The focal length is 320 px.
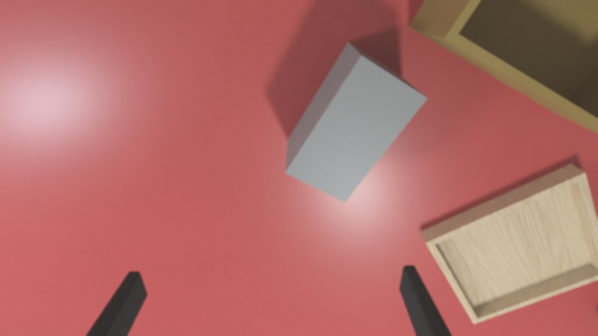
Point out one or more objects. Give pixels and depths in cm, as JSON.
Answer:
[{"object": "block", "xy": [349, 123], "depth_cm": 20.5}, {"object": "tray", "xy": [519, 245], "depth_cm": 32.3}]

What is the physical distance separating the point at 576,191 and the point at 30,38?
0.455 metres

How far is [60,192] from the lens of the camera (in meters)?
0.296

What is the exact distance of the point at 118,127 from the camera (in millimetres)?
265

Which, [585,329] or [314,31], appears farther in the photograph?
[585,329]

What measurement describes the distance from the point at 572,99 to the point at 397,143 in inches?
5.23

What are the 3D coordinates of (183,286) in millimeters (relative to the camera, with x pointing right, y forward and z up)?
(-126, 354, -129)

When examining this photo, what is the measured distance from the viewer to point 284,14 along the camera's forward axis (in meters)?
0.225

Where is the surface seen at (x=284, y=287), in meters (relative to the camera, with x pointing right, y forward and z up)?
(-0.016, 0.355, -0.131)

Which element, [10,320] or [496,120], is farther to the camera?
[10,320]

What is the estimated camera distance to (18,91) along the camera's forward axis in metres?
0.251

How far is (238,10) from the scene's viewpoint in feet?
0.735

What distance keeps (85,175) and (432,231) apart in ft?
1.057

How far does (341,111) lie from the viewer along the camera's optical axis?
201 millimetres

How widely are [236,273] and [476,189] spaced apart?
252 mm

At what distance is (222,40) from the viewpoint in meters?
0.233

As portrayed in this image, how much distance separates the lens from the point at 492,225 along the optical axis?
311 millimetres

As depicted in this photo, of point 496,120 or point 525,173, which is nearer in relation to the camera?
point 496,120
